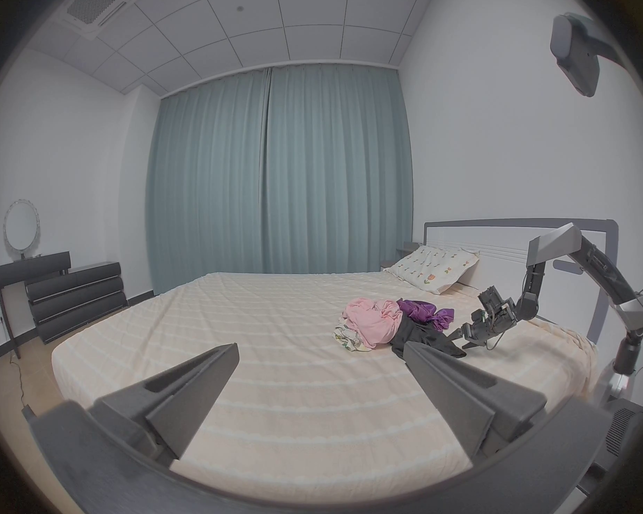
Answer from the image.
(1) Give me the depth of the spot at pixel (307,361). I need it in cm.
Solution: around 48 centimetres
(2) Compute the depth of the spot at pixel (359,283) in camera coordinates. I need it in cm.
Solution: around 127 centimetres
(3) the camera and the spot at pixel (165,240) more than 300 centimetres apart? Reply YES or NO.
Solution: NO
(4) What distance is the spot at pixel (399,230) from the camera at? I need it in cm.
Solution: around 192 centimetres
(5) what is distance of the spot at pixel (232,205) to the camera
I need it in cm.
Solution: around 180 centimetres
